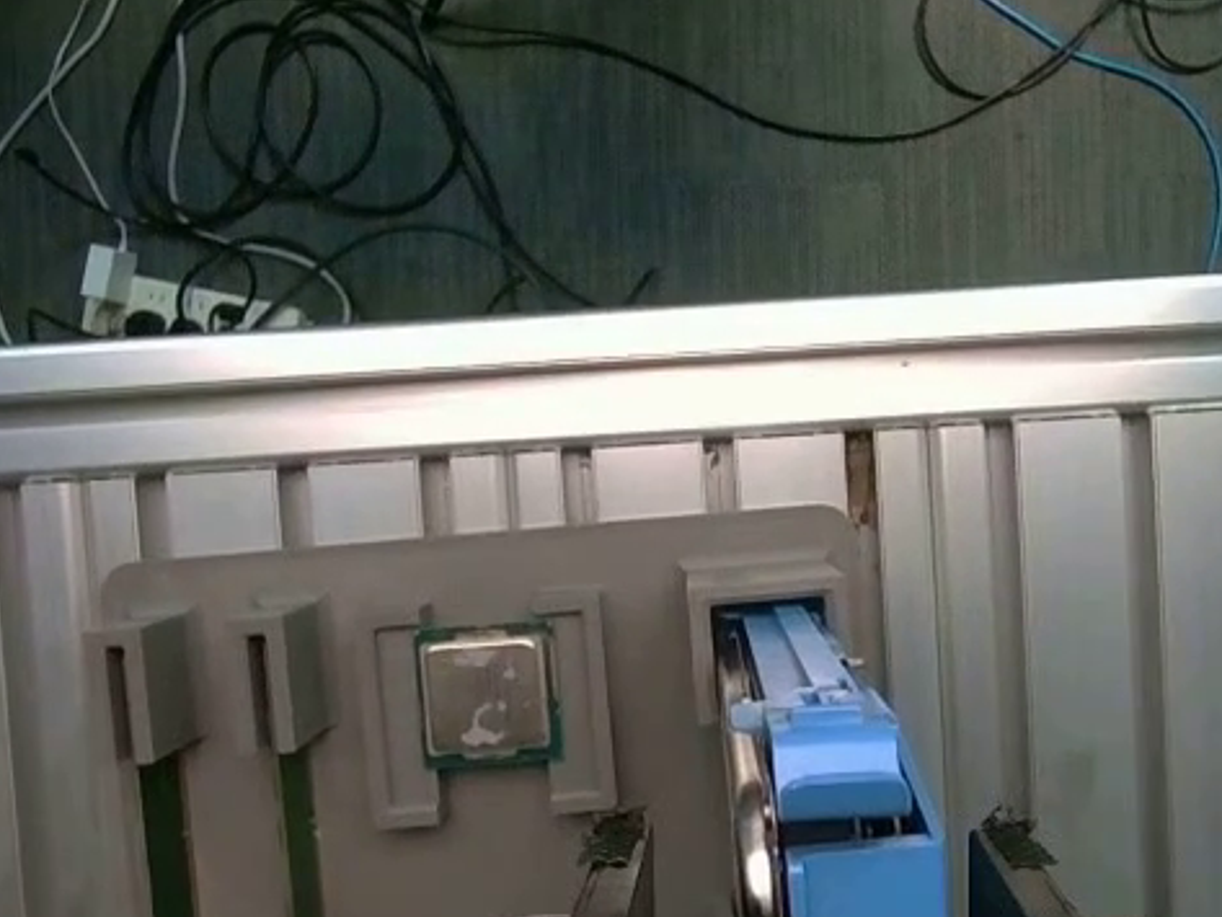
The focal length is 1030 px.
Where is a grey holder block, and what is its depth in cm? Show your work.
Position in the image: (143, 654)
Edges: (136, 621), (155, 759)
Size in pixels = sqrt((155 - 136)^2 + (759 - 621)^2) = 139 px
Real size ≈ 3.5 cm
Depth = focal length * real size / size in pixels = 1030 * 3.5 / 139 = 25.9 cm
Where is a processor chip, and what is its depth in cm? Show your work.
Position in the image: (486, 680)
Edges: (484, 630), (487, 764)
Size in pixels = sqrt((487 - 484)^2 + (764 - 630)^2) = 134 px
Real size ≈ 3.6 cm
Depth = focal length * real size / size in pixels = 1030 * 3.6 / 134 = 27.7 cm
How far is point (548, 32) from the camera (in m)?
1.11
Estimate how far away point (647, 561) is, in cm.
28.2
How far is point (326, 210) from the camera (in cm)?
111.0
